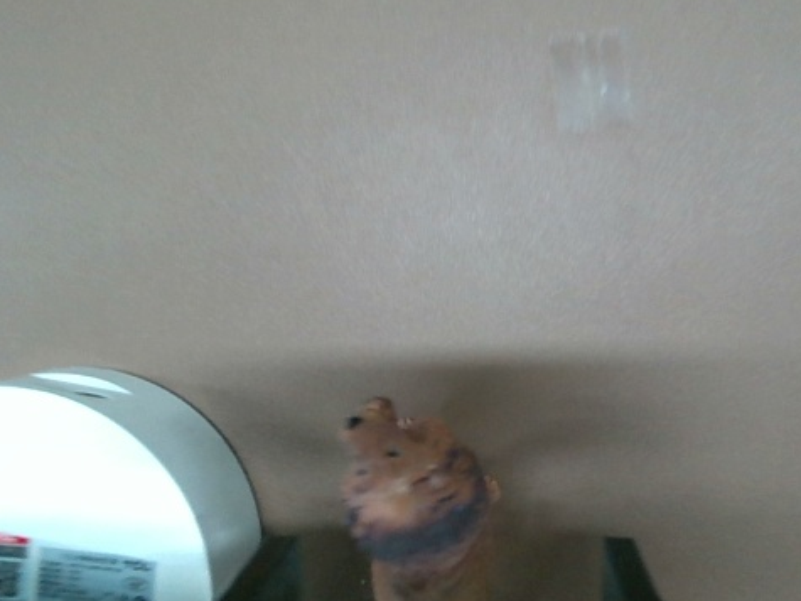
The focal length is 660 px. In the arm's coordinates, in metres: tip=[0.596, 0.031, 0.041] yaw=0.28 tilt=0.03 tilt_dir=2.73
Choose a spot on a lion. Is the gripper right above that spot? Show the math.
Lion: at (420, 495)
Spot straight below the gripper: (449, 563)
Error right in the image ≈ -0.003 m
Error up in the image ≈ 0.025 m
Image right, in the arm's axes = (cos(yaw), sin(yaw)) = (cos(0.28), sin(0.28)) = (0.961, 0.276)
Image up, in the arm's axes = (-sin(yaw), cos(yaw)) = (-0.276, 0.961)
Move = error right × image right + error up × image up = -0.003 × (0.961, 0.276) + 0.025 × (-0.276, 0.961) = (-0.010, 0.023) m
New position = tip + move = (0.596, 0.031) + (-0.010, 0.023) = (0.586, 0.054) m
Length of the move = √((-0.010)² + 0.023²) = 0.025 m
Lined up (within 0.02 m)? 0.025 ≥ 0.02, so no
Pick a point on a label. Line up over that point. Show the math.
Label: at (83, 583)
Spot straight below the gripper: (449, 563)
Error right in the image ≈ -0.109 m
Error up in the image ≈ -0.014 m
Image right, in the arm's axes = (cos(yaw), sin(yaw)) = (cos(0.28), sin(0.28)) = (0.961, 0.276)
Image up, in the arm's axes = (-sin(yaw), cos(yaw)) = (-0.276, 0.961)
Move = error right × image right + error up × image up = -0.109 × (0.961, 0.276) + (-0.014) × (-0.276, 0.961) = (-0.101, -0.044) m
New position = tip + move = (0.596, 0.031) + (-0.101, -0.044) = (0.495, -0.013) m
Length of the move = √((-0.101)² + (-0.044)²) = 0.110 m
Already lined up (within 0.02 m)? 0.110 ≥ 0.02, so no
